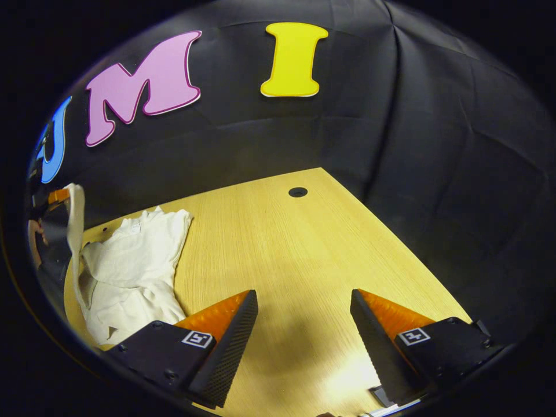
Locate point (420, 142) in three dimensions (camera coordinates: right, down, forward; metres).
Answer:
(0.441, -0.244, 0.427)

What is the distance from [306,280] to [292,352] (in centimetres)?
14.1

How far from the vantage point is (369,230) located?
1.208 ft

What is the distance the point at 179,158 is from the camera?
47.5cm

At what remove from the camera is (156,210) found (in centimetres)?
53.9

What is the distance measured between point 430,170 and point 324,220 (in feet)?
1.373

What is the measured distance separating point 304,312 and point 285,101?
56.1cm

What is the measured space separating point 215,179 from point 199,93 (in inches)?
12.44

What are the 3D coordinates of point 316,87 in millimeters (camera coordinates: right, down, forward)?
(100, -400, 427)

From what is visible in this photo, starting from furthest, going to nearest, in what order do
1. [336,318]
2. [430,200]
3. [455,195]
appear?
[430,200]
[455,195]
[336,318]

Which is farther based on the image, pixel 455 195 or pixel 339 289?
pixel 455 195

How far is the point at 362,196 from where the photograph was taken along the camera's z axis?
69.6cm

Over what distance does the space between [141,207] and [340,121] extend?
2.541 feet

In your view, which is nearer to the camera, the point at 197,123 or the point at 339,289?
the point at 339,289

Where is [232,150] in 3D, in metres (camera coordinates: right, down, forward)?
(-0.138, -0.196, 0.520)

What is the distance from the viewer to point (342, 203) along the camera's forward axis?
46.6cm

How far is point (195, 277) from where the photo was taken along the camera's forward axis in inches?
12.49

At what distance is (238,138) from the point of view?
49.5cm

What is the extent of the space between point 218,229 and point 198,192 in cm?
23.8

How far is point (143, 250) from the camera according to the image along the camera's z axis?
0.371 metres

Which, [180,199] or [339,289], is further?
[180,199]

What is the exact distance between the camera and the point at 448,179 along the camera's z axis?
39.8 cm

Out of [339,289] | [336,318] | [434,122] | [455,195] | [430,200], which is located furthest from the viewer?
[430,200]
